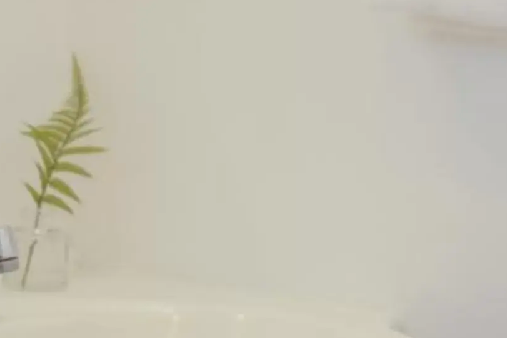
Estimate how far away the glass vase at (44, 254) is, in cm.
119.6
